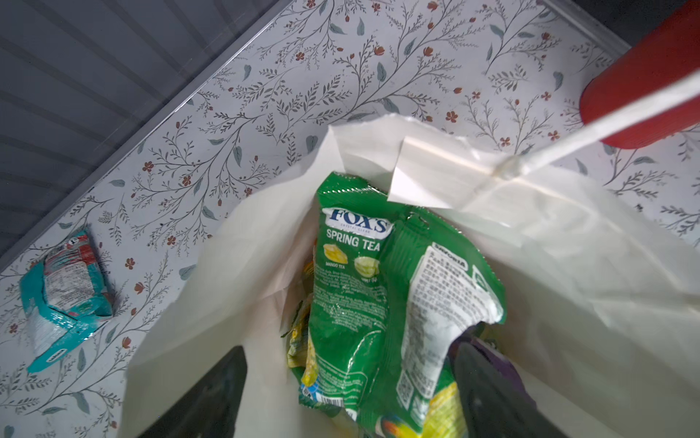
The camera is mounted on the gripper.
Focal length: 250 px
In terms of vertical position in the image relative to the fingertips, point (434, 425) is further down.
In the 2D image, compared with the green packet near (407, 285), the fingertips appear lower.
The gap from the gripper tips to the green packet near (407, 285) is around 4.6 cm.
